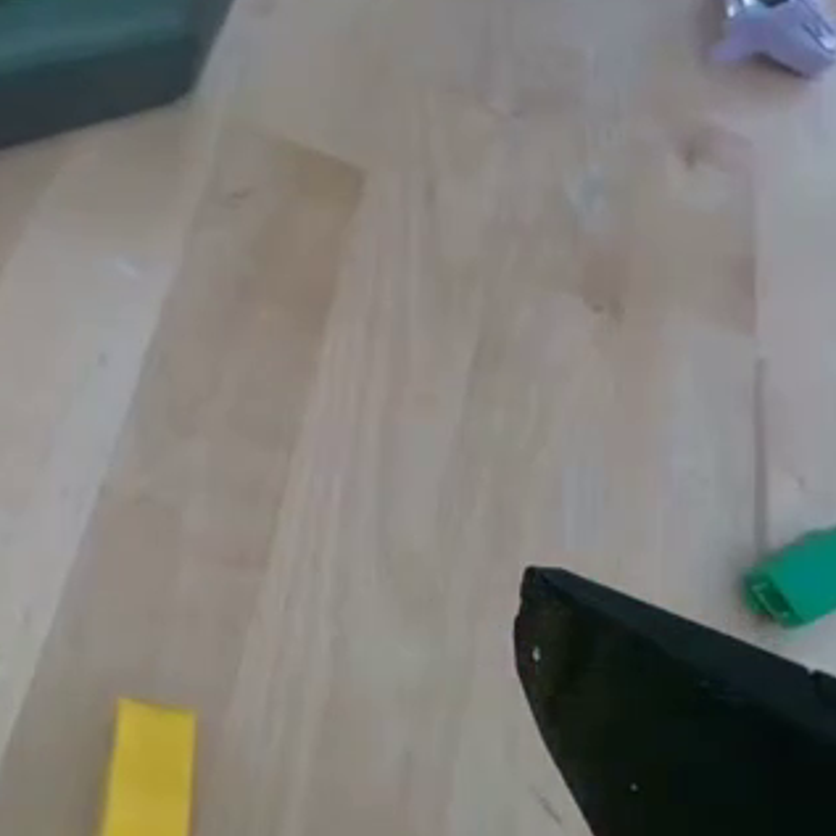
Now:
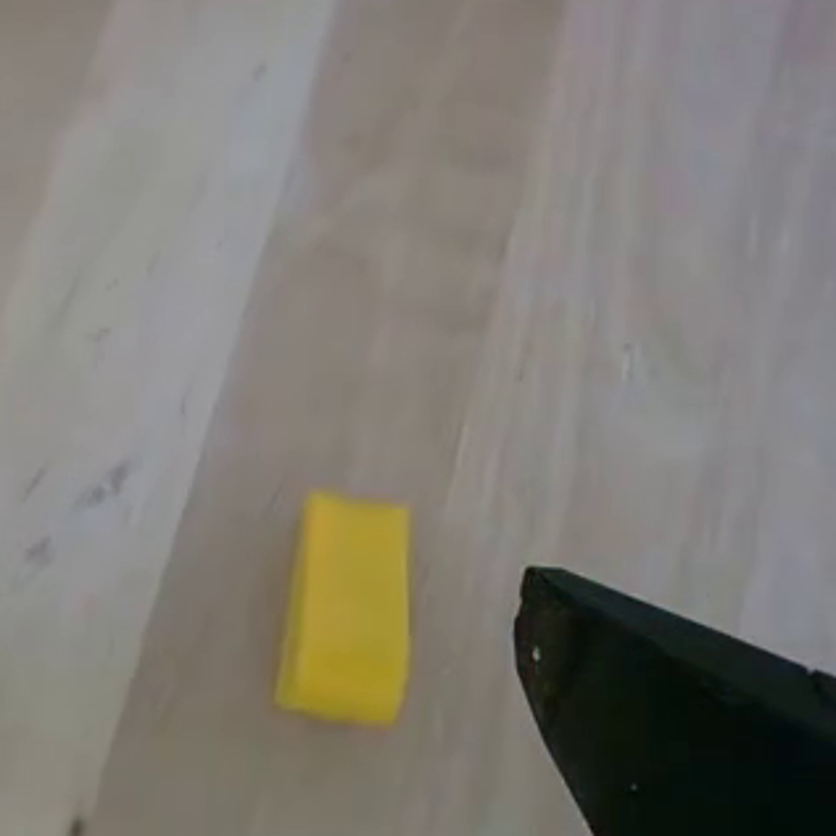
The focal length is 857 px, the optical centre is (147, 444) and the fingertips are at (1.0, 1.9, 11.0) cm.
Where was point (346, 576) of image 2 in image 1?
[143, 769]
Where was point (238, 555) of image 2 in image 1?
[63, 749]
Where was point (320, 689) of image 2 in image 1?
out of view
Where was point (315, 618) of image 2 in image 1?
[117, 803]
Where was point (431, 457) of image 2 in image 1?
[218, 670]
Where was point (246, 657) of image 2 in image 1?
out of view
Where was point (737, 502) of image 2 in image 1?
[446, 710]
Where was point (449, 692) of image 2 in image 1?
out of view
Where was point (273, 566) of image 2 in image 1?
[90, 766]
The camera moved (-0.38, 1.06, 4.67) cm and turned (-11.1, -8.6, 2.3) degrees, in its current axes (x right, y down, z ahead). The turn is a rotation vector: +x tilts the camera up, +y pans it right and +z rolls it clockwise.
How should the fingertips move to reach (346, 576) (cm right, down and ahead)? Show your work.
Same point in image 1: (143, 769)
Lens distortion: small
With the camera's turn undone = (143, 769) rotated by (11.1, 8.6, -2.3) degrees = (279, 590)
Parallax in x = 279 − 346 = -67 px
Pixels from centre = 279 − 147 = 132 px
Depth = (focal length × move right − pixels from centre × move ahead) ÷ parallax = (857 × (-0.38) − 132 × 4.67) ÷ (-67) = (-325.66 − 616.44) ÷ (-67) = -942.1 ÷ (-67) = 14.1 cm
Right of the camera = (x − centre x) × depth ÷ focal length = (346 − 147) × 14.1 ÷ 857 = 3.3 cm
Down from the camera = (y − centre y) × depth ÷ focal length = (576 − 444) × 14.1 ÷ 857 = 2.2 cm
Offset = (right, down, depth) − fingertips = (3.3, 2.2, 14.1) − (1.0, 1.9, 11.0) = (2.3, 0.3, 3.1) cm
Between the fingers? no
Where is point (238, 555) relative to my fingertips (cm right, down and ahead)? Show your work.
Same point in image 1: (63, 749)
Lens distortion: small
With the camera's turn undone = (63, 749) rotated by (11.1, 8.6, -2.3) degrees = (202, 572)
Parallax in x = 202 − 238 = -36 px
Pixels from centre = 202 − 147 = 55 px
Depth = (focal length × move right − pixels from centre × move ahead) ÷ parallax = (857 × (-0.38) − 55 × 4.67) ÷ (-36) = (-325.66 − 256.85) ÷ (-36) = -582.51 ÷ (-36) = 16.2 cm
Right of the camera = (x − centre x) × depth ÷ focal length = (238 − 147) × 16.2 ÷ 857 = 1.7 cm
Down from the camera = (y − centre y) × depth ÷ focal length = (555 − 444) × 16.2 ÷ 857 = 2.1 cm
Offset = (right, down, depth) − fingertips = (1.7, 2.1, 16.2) − (1.0, 1.9, 11.0) = (0.7, 0.2, 5.2) cm
Between the fingers? no
